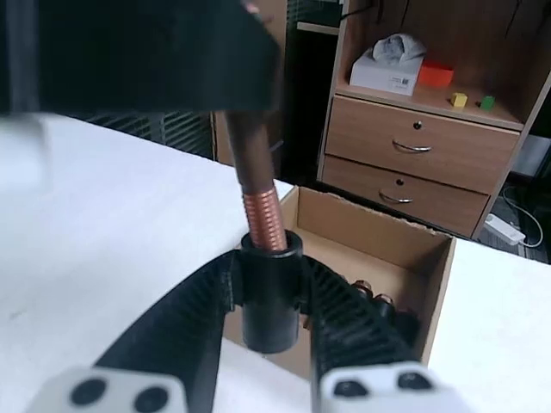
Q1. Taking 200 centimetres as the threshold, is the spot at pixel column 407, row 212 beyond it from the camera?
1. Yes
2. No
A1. 2

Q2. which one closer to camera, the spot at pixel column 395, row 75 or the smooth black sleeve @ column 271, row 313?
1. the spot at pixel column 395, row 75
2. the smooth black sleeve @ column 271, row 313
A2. 2

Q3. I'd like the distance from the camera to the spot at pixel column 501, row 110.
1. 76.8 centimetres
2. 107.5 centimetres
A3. 2

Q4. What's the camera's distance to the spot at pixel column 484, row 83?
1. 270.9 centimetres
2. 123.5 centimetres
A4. 2

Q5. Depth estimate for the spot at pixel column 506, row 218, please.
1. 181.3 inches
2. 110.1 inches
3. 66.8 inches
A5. 3

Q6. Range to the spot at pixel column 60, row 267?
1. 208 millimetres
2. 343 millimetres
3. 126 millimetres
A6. 2

